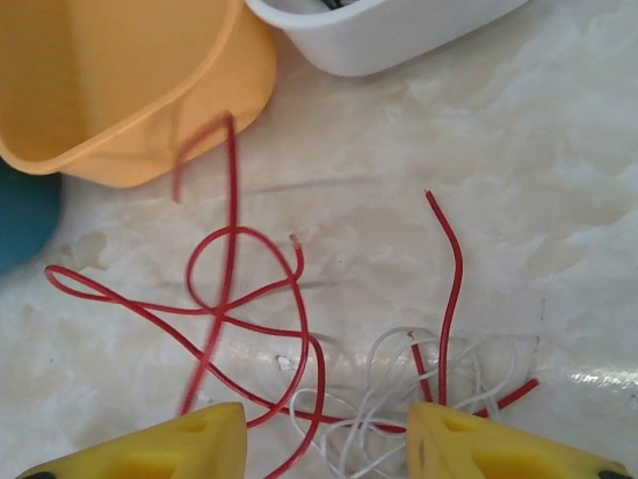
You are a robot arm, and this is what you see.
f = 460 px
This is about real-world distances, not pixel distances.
Q1. Pixel (397,84) and pixel (401,389): distance? Tell me briefly.
A1. Somewhere around 6.2 in.

Q2. Now find how far pixel (310,269) is from pixel (559,146). Answer in a sentence.
A2. I'd say 5.2 in.

Q3. dist pixel (282,67) to pixel (441,27)? Tell me briefly.
A3. About 3.9 in apart.

Q4. Find the depth of pixel (310,269). Tell me briefly.
A4. About 9.4 in from the camera.

Q5. I need to know which of pixel (439,91) and pixel (282,67) is farther from the camera. Answer in a sentence.
A5. That's pixel (282,67).

Q6. Which one's further back, pixel (401,389) or pixel (397,84)? Answer in a sentence.
A6. Pixel (397,84) is the farther one.

Q7. How far does the camera sit from pixel (441,27)? Answer in a sentence.
A7. It's about 8.5 in away.

